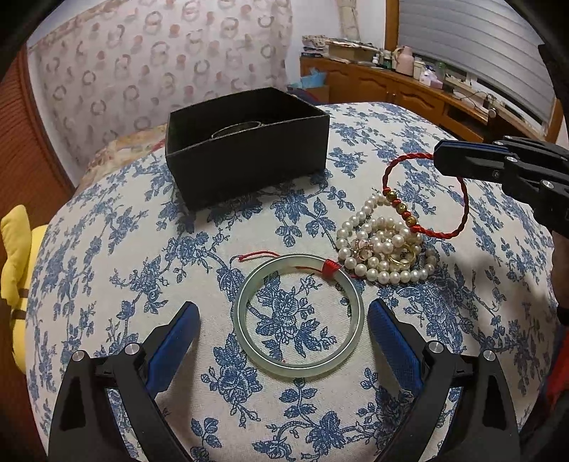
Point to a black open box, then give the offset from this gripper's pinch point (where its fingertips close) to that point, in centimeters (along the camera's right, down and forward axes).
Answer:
(245, 146), offset (-2.7, -10.2, 1.2)

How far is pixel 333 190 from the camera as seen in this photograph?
17.7 centimetres

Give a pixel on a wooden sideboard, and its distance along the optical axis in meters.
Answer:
(409, 89), 0.932 meters

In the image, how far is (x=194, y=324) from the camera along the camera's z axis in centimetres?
10.6

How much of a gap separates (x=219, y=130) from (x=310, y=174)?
128 mm

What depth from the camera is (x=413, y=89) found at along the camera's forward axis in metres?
0.91

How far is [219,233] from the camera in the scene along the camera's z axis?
15.4cm

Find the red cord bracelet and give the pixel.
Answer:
(462, 199)

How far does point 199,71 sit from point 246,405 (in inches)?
83.00

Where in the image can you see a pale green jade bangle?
(299,316)

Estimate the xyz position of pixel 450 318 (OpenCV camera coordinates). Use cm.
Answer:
(10.8, 5.0, 10.5)

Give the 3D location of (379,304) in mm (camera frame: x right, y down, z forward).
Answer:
(50, 33, 103)

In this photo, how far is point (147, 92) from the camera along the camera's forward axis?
1.24 m

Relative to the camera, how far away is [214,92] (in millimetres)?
1553

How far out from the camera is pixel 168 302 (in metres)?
0.12

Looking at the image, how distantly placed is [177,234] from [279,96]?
18.5cm

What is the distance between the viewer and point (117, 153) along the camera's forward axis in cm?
84.0

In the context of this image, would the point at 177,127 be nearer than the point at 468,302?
No

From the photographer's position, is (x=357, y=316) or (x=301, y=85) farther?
(x=301, y=85)

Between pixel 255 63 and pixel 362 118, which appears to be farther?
pixel 255 63

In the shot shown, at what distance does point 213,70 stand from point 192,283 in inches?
80.71
